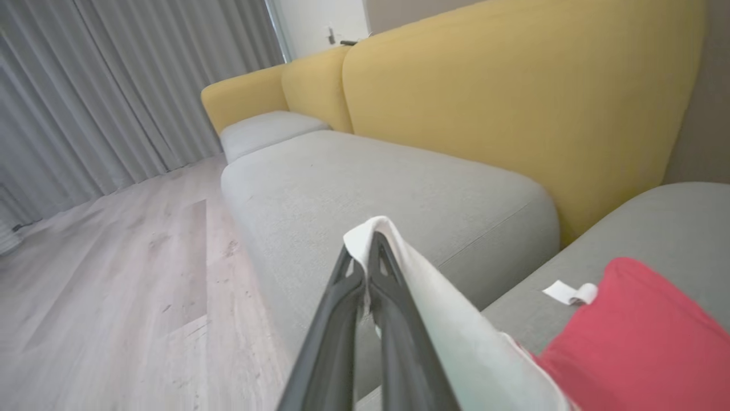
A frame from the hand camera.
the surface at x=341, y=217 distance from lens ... 1.8 ft
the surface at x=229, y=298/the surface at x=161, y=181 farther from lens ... the surface at x=161, y=181
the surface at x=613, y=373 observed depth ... 0.7 ft
